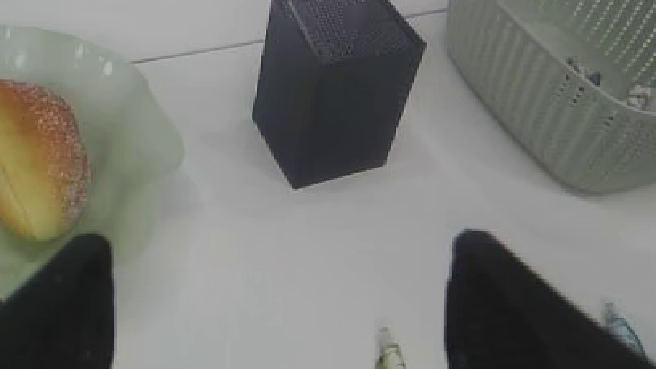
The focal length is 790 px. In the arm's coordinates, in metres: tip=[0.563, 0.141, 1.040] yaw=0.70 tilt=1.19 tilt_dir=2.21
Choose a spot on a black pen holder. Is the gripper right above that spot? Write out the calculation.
Black pen holder: pixel (342, 55)
Where the gripper would land: below the picture
Offset right in the picture: about 0.065 m
Offset up in the picture: about 0.270 m
Picture right, in the arm's axes = (cos(yaw), sin(yaw)) = (cos(0.70), sin(0.70)) = (0.765, 0.644)
Picture up, in the arm's axes = (-sin(yaw), cos(yaw)) = (-0.644, 0.765)
Move = offset right * picture right + offset up * picture up = 0.065 * (0.765, 0.644) + 0.270 * (-0.644, 0.765) = (-0.124, 0.248) m
Goal = tip + move = (0.563, 0.141) + (-0.124, 0.248) = (0.439, 0.389) m
Length of the move = sqrt((-0.124)^2 + 0.248^2) = 0.277 m
Lined up (within 0.02 m)? 0.277 >= 0.02, so no
